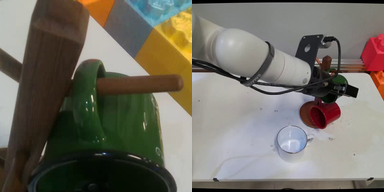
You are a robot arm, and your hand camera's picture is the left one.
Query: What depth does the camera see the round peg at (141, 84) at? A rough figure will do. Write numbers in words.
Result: Fourteen centimetres.
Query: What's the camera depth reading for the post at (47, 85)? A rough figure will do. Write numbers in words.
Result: Fourteen centimetres.
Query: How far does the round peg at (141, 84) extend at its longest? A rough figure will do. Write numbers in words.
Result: Four centimetres.
